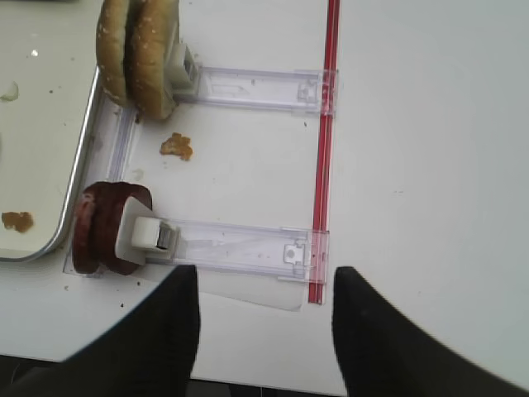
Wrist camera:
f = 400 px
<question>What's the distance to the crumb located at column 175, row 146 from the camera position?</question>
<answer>The crumb located at column 175, row 146 sits about 326mm away.</answer>
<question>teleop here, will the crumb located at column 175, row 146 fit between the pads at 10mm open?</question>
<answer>nope</answer>
